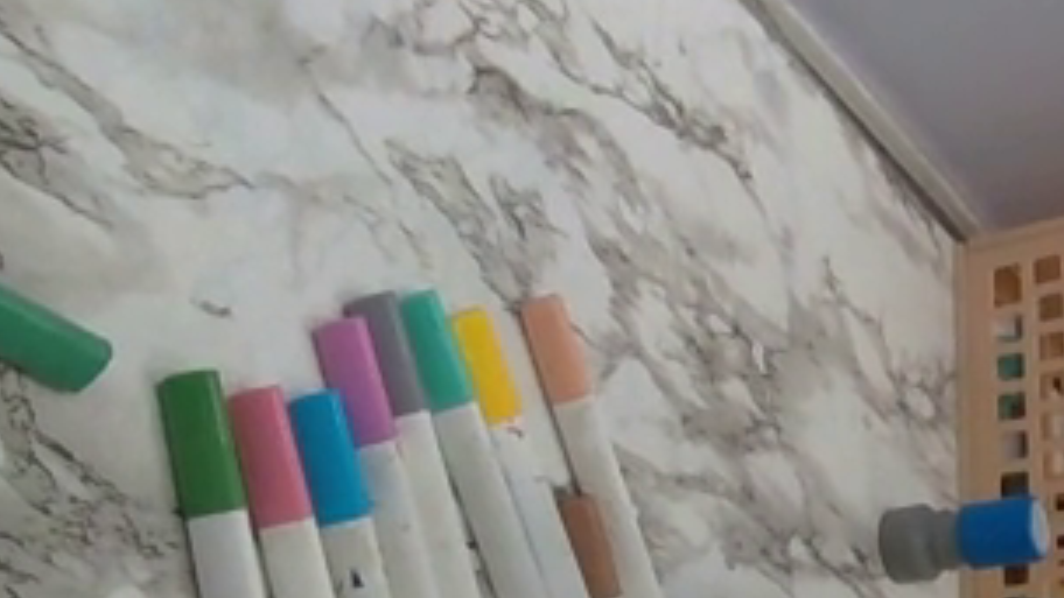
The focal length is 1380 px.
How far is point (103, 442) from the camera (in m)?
0.274
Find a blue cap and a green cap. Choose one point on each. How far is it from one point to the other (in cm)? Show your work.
Blue cap: pixel (316, 417), depth ≈ 31.2 cm
Green cap: pixel (194, 410), depth ≈ 28.4 cm
Offset across the image ≈ 1.9 cm
Depth offset = 31.2 - 28.4 = 2.8 cm
Total distance = √(offset across the image² + depth offset²) = √(1.9² + 2.8²) = 3.4 cm
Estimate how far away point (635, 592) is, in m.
0.406
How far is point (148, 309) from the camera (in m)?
0.288
